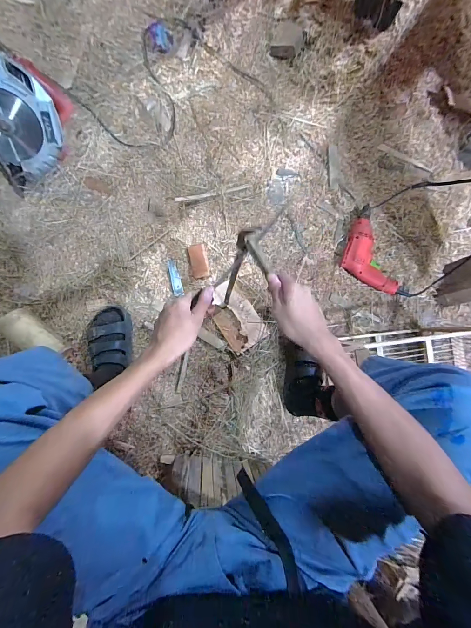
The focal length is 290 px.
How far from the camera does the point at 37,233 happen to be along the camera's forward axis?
0.809 meters

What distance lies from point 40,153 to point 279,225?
66.1cm

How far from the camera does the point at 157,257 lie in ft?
2.724

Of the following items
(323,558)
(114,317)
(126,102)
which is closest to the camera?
(323,558)

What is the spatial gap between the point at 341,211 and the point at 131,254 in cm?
64.1

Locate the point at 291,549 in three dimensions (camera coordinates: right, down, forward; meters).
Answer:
(0.082, 0.348, 0.426)

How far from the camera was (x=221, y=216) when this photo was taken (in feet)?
2.838

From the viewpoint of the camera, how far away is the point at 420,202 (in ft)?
2.924

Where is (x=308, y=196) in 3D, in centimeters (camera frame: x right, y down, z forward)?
(22.6, -36.2, 88.7)

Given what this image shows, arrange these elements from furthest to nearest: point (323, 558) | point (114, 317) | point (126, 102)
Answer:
point (126, 102) → point (114, 317) → point (323, 558)

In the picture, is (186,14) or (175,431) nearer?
(175,431)

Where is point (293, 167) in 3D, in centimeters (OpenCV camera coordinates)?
(18.0, -45.2, 88.9)

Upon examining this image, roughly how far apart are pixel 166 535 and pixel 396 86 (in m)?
1.249

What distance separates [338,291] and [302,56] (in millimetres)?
694

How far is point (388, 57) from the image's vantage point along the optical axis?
2.772ft

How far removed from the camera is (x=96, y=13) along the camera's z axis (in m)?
0.864

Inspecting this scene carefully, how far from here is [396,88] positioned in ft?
2.857

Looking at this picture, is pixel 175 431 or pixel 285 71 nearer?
pixel 175 431

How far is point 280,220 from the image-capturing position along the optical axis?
877 millimetres

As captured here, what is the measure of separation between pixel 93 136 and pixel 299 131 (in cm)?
61.5

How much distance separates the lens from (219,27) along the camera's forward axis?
86.3 centimetres

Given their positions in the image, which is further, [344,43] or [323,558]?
[344,43]

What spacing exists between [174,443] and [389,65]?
1.252 meters
